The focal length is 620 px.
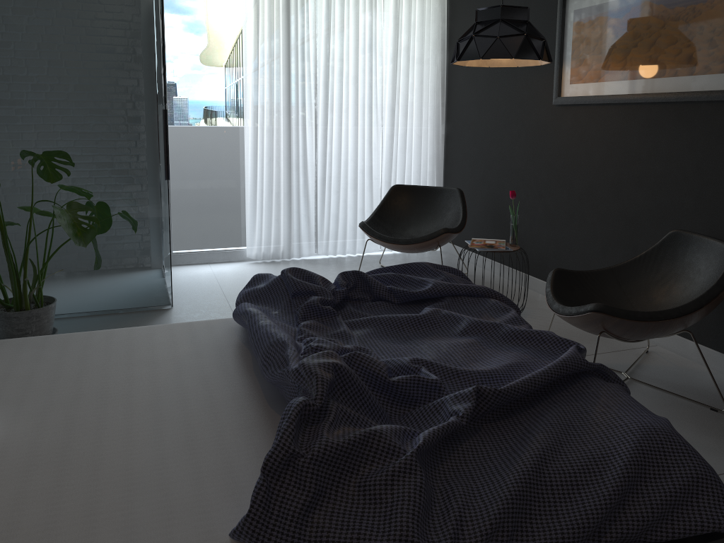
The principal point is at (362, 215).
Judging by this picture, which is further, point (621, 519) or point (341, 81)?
point (341, 81)

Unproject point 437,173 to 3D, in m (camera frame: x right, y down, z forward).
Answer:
(0.70, -0.39, 5.82)

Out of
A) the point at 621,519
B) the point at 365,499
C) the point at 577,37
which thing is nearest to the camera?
the point at 365,499

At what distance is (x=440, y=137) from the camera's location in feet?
18.9

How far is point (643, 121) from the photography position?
11.5 feet

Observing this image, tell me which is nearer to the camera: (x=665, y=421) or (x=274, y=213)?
(x=665, y=421)

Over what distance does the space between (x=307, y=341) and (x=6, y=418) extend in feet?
2.68

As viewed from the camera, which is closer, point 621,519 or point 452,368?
point 621,519

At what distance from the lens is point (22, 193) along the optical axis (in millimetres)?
3658

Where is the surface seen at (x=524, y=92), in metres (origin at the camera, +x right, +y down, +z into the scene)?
(1.19, -0.90, 4.57)

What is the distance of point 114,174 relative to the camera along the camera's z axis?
3810 millimetres

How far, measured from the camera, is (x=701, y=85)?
313cm

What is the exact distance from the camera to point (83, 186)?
3761 mm

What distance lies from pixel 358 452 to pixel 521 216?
3.63 meters

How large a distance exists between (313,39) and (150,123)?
6.18 feet

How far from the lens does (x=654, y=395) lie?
2838 millimetres

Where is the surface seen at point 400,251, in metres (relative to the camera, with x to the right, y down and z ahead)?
(0.28, 0.26, 4.62)

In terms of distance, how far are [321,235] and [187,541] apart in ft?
14.2

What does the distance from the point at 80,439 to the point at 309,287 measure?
0.91 metres

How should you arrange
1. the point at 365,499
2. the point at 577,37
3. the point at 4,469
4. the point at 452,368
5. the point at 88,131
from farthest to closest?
the point at 577,37, the point at 88,131, the point at 452,368, the point at 4,469, the point at 365,499

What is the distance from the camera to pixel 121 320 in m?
3.79

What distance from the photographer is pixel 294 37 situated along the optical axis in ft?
17.0

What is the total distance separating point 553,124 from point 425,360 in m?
2.93
